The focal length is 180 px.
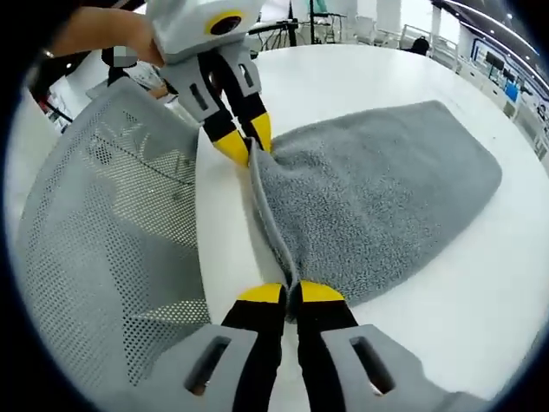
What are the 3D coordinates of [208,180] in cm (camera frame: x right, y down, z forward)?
(-7.6, -2.9, 20.1)

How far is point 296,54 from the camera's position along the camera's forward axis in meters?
0.45

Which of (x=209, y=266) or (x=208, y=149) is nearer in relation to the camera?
(x=209, y=266)

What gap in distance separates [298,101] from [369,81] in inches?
7.45

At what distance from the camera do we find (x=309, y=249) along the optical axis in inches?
5.49

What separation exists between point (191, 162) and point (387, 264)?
9.97 inches

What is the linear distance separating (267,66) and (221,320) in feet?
1.81

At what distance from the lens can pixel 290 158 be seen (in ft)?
0.62

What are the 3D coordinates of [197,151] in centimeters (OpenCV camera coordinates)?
(-10.8, -7.5, 23.1)

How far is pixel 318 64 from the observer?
364 mm

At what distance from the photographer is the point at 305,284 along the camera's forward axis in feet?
0.35

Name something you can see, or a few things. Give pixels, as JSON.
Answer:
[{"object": "table", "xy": [484, 293]}]

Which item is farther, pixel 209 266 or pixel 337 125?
pixel 337 125

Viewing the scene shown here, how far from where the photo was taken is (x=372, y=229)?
137 millimetres

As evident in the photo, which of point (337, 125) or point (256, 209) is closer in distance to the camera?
point (256, 209)

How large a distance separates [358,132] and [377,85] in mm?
212

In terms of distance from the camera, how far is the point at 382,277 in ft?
0.38

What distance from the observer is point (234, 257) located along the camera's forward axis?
152mm
